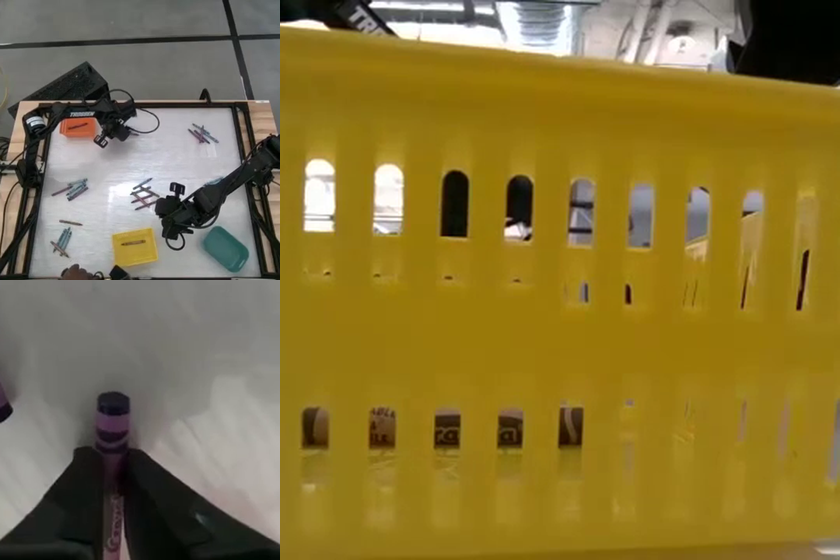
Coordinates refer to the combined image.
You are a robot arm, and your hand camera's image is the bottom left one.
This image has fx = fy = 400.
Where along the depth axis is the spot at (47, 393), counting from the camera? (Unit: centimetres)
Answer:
9.8 centimetres.
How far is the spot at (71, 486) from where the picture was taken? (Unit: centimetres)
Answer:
8.0 centimetres.
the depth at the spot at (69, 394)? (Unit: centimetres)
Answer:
9.9 centimetres.
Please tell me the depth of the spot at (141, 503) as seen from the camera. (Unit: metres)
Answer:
0.080 metres.
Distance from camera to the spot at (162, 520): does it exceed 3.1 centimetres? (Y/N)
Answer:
Y.
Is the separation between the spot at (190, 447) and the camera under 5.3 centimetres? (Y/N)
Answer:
N.
